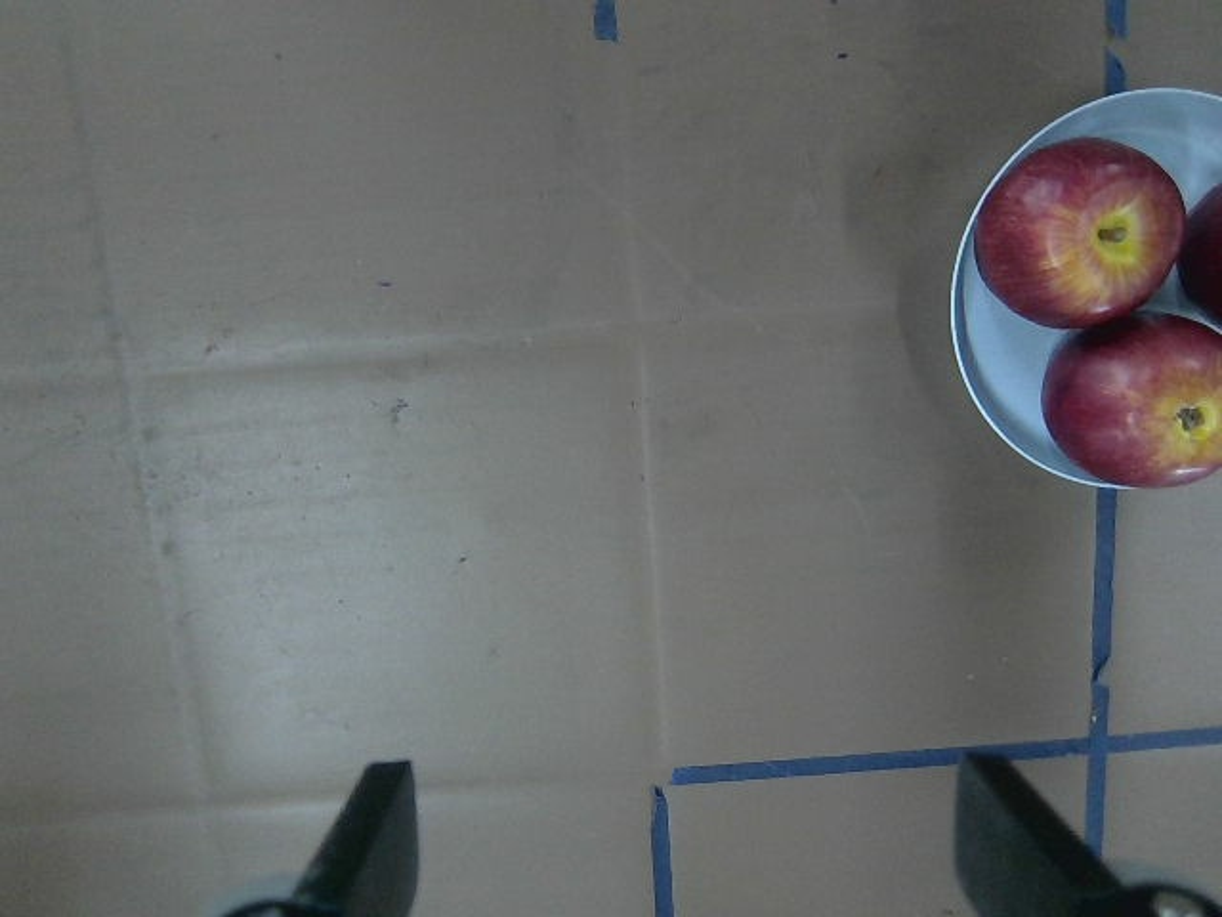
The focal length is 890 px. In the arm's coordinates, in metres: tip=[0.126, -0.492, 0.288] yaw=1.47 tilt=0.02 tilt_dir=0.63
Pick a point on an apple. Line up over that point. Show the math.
Apple: at (1079, 228)
Where the gripper would land: (637, 509)
Gap right in the image ≈ 0.177 m
Gap up in the image ≈ 0.123 m
Image right, in the arm's axes = (cos(yaw), sin(yaw)) = (cos(1.47), sin(1.47)) = (0.101, 0.995)
Image up, in the arm's axes = (-sin(yaw), cos(yaw)) = (-0.995, 0.101)
Move = gap right × image right + gap up × image up = 0.177 × (0.101, 0.995) + 0.123 × (-0.995, 0.101) = (-0.105, 0.189) m
New position = tip + move = (0.126, -0.492) + (-0.105, 0.189) = (0.021, -0.303) m
Length of the move = √((-0.105)² + 0.189²) = 0.216 m
Lined up already (within 0.02 m)? 0.216 ≥ 0.02, so no
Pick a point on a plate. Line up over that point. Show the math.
Plate: at (1003, 352)
Where the gripper would land: (637, 509)
Gap right in the image ≈ 0.175 m
Gap up in the image ≈ 0.075 m
Image right, in the arm's axes = (cos(yaw), sin(yaw)) = (cos(1.47), sin(1.47)) = (0.101, 0.995)
Image up, in the arm's axes = (-sin(yaw), cos(yaw)) = (-0.995, 0.101)
Move = gap right × image right + gap up × image up = 0.175 × (0.101, 0.995) + 0.075 × (-0.995, 0.101) = (-0.057, 0.182) m
New position = tip + move = (0.126, -0.492) + (-0.057, 0.182) = (0.069, -0.310) m
Length of the move = √((-0.057)² + 0.182²) = 0.191 m
Lined up already (within 0.02 m)? 0.191 ≥ 0.02, so no
